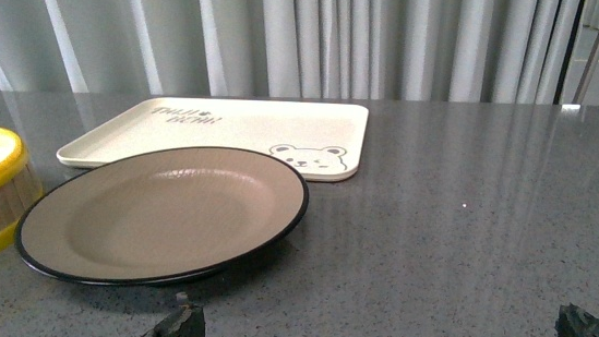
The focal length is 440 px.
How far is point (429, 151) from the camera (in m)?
0.584
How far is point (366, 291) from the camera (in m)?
0.333
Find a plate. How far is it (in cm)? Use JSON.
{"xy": [165, 216], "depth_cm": 38.7}
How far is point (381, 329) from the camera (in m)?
0.297
